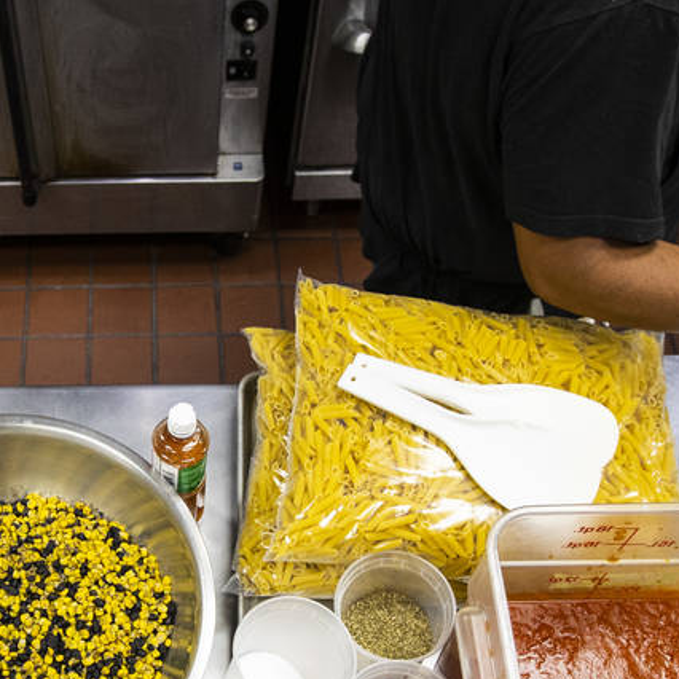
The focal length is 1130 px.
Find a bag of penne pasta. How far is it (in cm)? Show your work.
Pixel: (412, 466)
Edges: (284, 458), (660, 378)
Size in pixels = √((660 - 284)² + (458 - 378)²) = 384 px
Actual size ≈ 38.5 cm
Distance = focal length × actual size / size in pixels = 1130 × 38.5 / 384 = 113.3 cm
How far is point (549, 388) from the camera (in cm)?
114.8
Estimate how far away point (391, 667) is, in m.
1.014
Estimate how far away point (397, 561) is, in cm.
107.3
